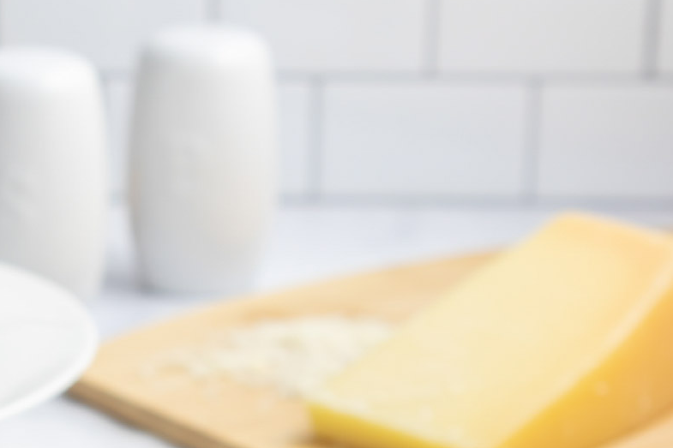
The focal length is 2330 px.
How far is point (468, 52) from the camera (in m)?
0.928
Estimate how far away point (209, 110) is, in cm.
76.4
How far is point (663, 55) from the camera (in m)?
0.930
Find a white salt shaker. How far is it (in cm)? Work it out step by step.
Position in the image: (204, 157)
Endpoints: (198, 289), (210, 24)
Size in pixels = √((210 - 198)² + (289 - 24)²) = 265 px
Real size ≈ 8.8 cm
Distance = focal length × real size / size in pixels = 2330 × 8.8 / 265 = 77.4 cm
